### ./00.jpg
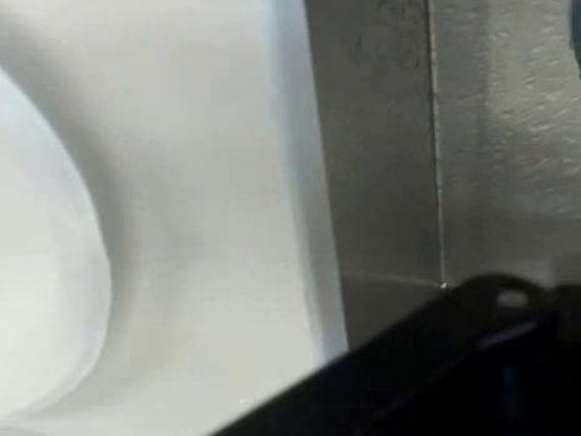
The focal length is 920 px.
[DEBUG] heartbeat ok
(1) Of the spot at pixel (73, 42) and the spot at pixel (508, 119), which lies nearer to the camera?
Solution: The spot at pixel (73, 42).
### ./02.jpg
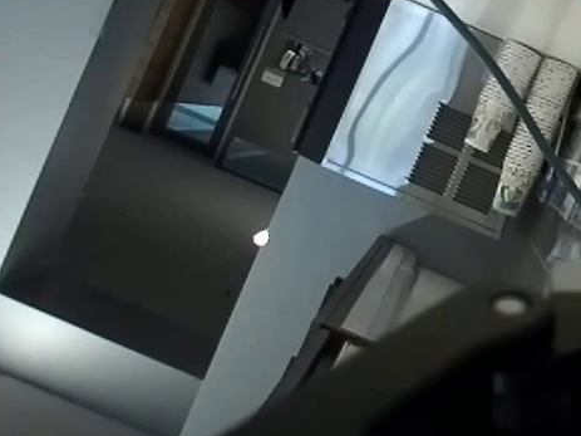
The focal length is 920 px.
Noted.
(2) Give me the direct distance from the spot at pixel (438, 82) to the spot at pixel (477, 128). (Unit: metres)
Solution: 0.169 metres.
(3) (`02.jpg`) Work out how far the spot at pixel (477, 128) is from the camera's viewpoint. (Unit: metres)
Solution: 2.198 metres.
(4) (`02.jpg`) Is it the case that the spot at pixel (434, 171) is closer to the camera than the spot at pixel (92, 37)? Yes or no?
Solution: Yes.
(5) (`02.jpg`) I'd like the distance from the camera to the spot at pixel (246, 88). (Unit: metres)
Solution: 7.007 metres.
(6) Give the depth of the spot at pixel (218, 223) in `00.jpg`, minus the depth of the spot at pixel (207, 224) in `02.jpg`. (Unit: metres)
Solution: -5.844 metres.
